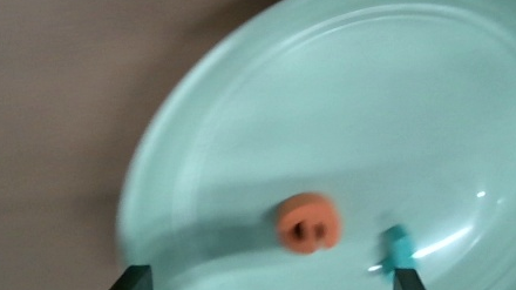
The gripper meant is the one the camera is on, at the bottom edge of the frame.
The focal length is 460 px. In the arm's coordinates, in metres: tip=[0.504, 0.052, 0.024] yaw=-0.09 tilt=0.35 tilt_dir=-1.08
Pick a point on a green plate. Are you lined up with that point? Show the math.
Green plate: pixel (453, 98)
Spot straight below the gripper: (267, 239)
Offset right in the image ≈ 0.074 m
Offset up in the image ≈ 0.056 m
Image right, in the arm's axes = (cos(yaw), sin(yaw)) = (cos(-0.09), sin(-0.09)) = (0.996, -0.090)
Image up, in the arm's axes = (-sin(yaw), cos(yaw)) = (0.090, 0.996)
Move = offset right × image right + offset up × image up = 0.074 × (0.996, -0.090) + 0.056 × (0.090, 0.996) = (0.079, 0.049) m
New position = tip + move = (0.504, 0.052) + (0.079, 0.049) = (0.583, 0.101) m
Distance to move = √(0.079² + 0.049²) = 0.093 m
Lined up (within 0.02 m)? 0.093 ≥ 0.02, so no
